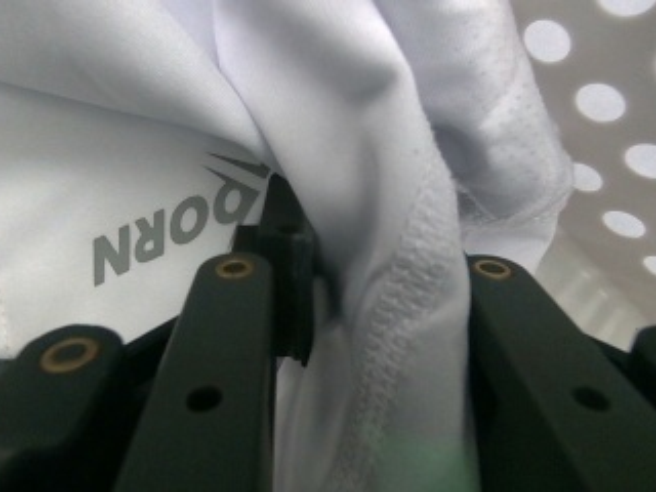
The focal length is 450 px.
(1) Distance of point column 476, row 361 from the lens? No need to be exact.
Solution: 7 centimetres.
(2) Give me the depth of point column 265, row 322. No need to be exact.
Solution: 7 centimetres.
(3) Which one's nearer, point column 550, row 372 or point column 310, row 140?
Solution: Point column 550, row 372.
